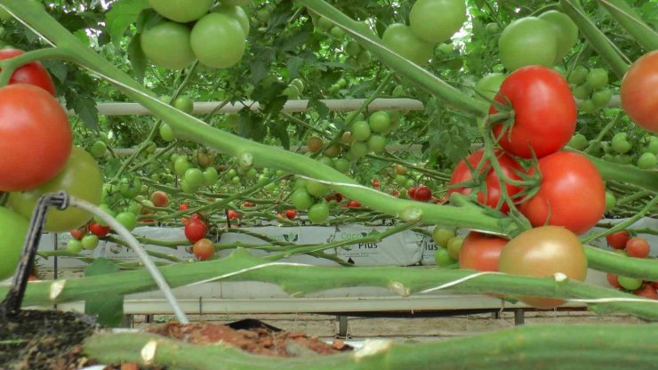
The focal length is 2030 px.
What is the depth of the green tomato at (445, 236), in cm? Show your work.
Opposite edges: (431, 235), (456, 235)
Actual size ≈ 3.0 cm
Size in the image = 456 - 431 = 25 px
Distance = focal length × actual size / size in the image = 2030 × 3.0 / 25 = 243.6 cm
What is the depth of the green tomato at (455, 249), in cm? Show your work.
Opposite edges: (460, 235), (453, 258)
Actual size ≈ 2.6 cm
Size in the image = √((460 - 453)² + (258 - 235)²) = 24 px
Distance = focal length × actual size / size in the image = 2030 × 2.6 / 24 = 219.9 cm
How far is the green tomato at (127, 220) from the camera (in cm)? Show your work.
Opposite edges: (117, 213), (134, 228)
Actual size ≈ 3.3 cm
Size in the image = √((134 - 117)² + (228 - 213)²) = 23 px
Distance = focal length × actual size / size in the image = 2030 × 3.3 / 23 = 291.3 cm
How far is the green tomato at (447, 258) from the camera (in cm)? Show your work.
Opposite edges: (434, 260), (457, 260)
Actual size ≈ 2.9 cm
Size in the image = 457 - 434 = 23 px
Distance = focal length × actual size / size in the image = 2030 × 2.9 / 23 = 256.0 cm
